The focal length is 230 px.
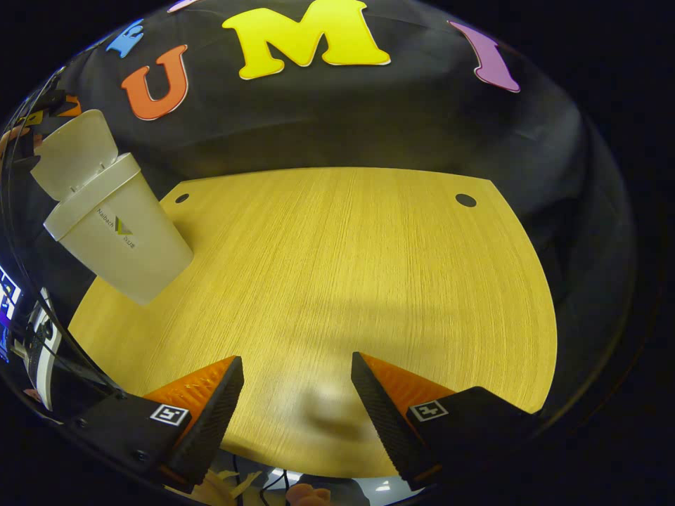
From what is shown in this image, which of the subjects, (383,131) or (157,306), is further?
(383,131)

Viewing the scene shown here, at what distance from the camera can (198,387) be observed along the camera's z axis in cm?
8.2

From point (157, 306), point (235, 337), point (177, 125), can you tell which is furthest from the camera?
point (177, 125)

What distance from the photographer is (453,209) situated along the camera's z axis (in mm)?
451

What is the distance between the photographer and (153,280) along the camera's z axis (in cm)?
31.9

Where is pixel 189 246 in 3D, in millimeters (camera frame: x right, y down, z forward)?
(-327, -19, 424)

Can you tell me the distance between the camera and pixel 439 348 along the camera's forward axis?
0.259 meters

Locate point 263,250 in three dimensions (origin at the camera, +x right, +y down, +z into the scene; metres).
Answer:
(-0.137, -0.006, 0.400)

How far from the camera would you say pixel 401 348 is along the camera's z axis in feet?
0.872

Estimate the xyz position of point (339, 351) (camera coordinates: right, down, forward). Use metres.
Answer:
(0.007, 0.145, 0.269)

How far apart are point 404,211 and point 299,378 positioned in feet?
1.302

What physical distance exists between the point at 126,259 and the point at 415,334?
1.576 feet

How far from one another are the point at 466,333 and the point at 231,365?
0.302 metres

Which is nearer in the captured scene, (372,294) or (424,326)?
(424,326)

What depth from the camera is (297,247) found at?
40.0cm

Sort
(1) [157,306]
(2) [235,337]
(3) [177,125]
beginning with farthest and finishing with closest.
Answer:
(3) [177,125]
(1) [157,306]
(2) [235,337]

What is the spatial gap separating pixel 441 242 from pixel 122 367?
2.183 ft

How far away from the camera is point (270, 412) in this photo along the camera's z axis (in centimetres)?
20.7

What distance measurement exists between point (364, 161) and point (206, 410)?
2.090 ft

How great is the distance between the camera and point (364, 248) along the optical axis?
15.36 inches

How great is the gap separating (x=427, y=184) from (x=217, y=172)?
63.7 cm

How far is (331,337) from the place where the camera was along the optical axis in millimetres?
283

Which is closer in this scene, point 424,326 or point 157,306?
point 424,326
